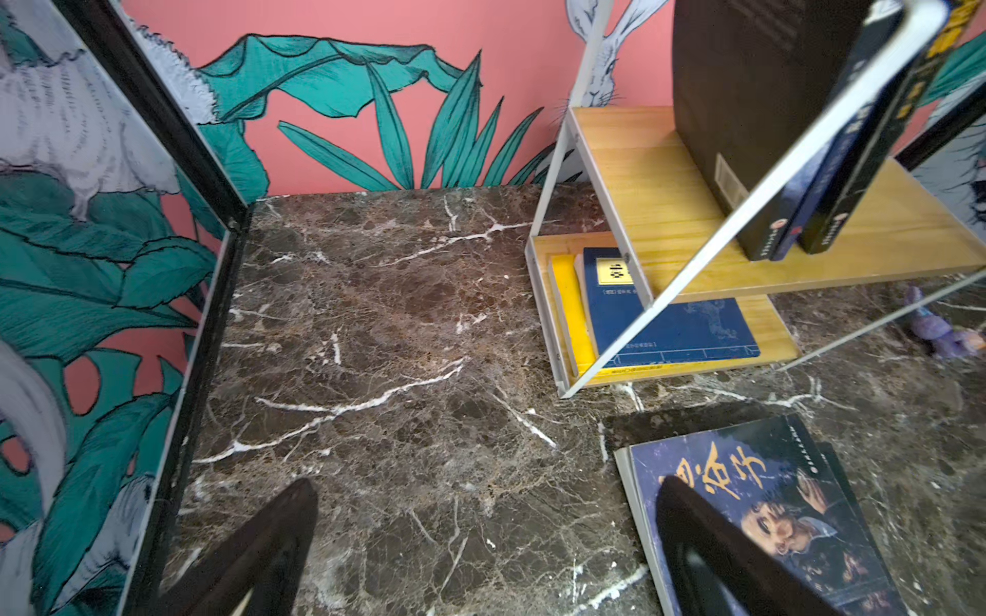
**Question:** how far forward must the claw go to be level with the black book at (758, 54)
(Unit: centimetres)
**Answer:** 15.1 cm

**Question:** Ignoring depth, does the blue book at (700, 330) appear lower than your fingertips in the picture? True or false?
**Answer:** false

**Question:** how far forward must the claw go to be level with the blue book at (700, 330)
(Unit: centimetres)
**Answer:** 26.9 cm

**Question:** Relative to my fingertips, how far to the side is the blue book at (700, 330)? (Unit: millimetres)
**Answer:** right: 243 mm

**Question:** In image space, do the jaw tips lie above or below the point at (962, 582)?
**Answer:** above

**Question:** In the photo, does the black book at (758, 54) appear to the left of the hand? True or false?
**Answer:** false

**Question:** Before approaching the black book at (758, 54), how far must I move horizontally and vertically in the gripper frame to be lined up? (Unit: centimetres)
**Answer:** right: 14.3 cm and up: 11.3 cm

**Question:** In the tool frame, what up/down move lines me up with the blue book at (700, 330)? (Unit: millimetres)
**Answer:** down: 116 mm

